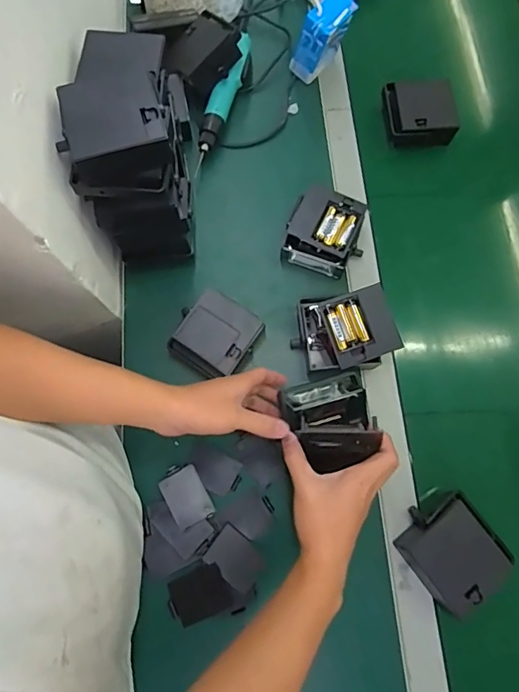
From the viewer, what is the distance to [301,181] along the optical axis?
64.7cm

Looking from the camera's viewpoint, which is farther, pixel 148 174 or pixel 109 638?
pixel 148 174

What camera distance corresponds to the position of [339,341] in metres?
0.560

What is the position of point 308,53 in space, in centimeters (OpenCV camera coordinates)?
(7.0, -42.0, 63.9)

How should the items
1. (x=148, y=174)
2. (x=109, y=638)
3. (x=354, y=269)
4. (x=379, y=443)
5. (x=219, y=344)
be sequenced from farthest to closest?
(x=354, y=269) > (x=219, y=344) > (x=379, y=443) > (x=148, y=174) > (x=109, y=638)

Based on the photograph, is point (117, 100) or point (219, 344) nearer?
point (117, 100)

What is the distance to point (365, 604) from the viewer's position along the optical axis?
546 mm

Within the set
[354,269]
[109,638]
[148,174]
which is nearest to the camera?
[109,638]

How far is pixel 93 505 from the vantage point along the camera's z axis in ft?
1.264

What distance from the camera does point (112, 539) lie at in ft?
1.297

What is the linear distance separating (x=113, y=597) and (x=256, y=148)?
0.574 m

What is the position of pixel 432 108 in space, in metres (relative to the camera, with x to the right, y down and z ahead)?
(0.244, -0.335, 0.642)

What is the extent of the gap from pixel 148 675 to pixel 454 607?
12.66 inches

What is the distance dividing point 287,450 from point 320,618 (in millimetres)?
137

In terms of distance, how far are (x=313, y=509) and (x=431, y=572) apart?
17.7cm

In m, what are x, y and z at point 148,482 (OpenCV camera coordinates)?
(-0.130, 0.157, 0.558)

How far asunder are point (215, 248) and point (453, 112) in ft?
1.264

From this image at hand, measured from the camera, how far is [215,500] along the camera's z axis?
56.4 cm

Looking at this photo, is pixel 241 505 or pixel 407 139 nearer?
pixel 241 505

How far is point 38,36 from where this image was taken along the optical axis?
0.380 meters

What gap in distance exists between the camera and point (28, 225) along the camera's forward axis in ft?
1.167

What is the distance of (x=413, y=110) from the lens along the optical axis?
25.50 inches

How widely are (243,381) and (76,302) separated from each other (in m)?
0.215
